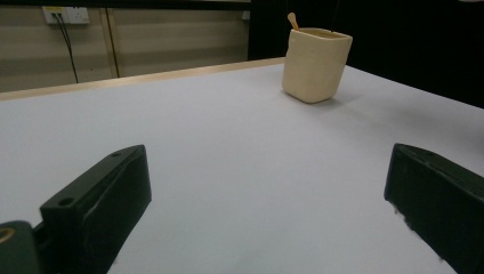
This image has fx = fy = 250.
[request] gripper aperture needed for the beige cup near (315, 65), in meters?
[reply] About 0.099 meters.
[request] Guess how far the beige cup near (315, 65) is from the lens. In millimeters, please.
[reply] Estimated at 392 millimeters.
